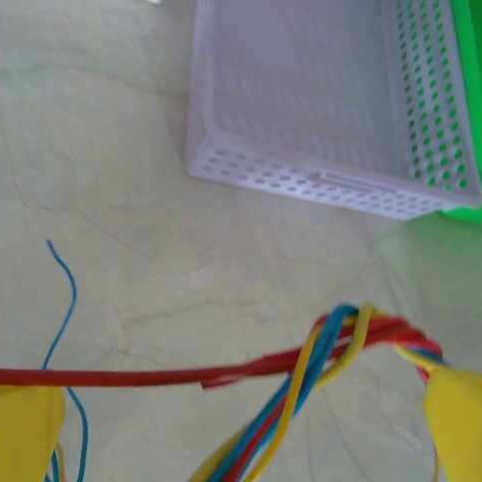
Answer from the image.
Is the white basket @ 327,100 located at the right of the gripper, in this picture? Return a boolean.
True
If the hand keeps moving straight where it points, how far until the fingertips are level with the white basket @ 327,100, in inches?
14.0
